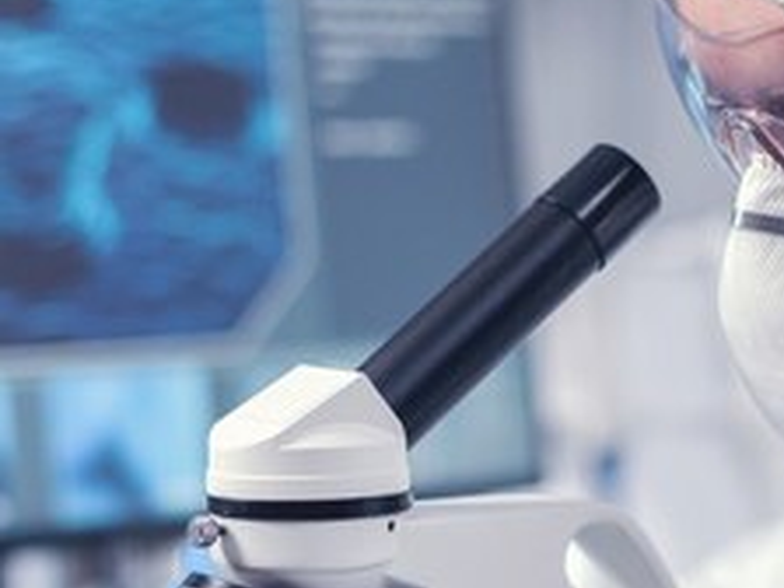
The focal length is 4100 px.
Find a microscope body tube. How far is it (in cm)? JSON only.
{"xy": [509, 288], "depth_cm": 125.6}
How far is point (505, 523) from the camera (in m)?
1.246
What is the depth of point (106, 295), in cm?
166.0
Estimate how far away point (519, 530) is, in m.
1.251
